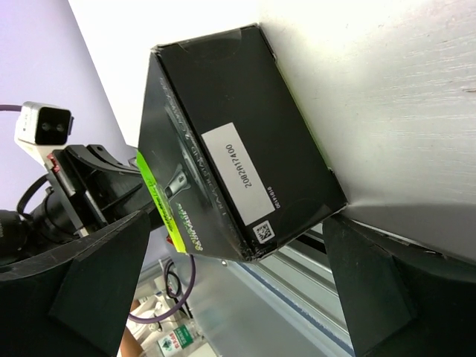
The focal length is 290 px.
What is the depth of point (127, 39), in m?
0.33
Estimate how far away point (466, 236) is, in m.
0.09
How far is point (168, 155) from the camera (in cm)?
16.1
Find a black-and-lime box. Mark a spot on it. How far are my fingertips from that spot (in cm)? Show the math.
Where the fingertips would meet: pixel (230, 214), depth: about 14.9 cm
Black-and-lime box: pixel (236, 175), depth: about 11.9 cm
Ahead = object depth - fingertip depth = 11.9 - 14.9 = -3.0 cm
Right of the fingertips: about 0.3 cm
Down from the fingertips: about -2.0 cm
Total distance = sqrt(ahead^2 + right^2 + down^2) = sqrt((-3.0)^2 + 0.3^2 + (-2.0)^2) = 3.6 cm
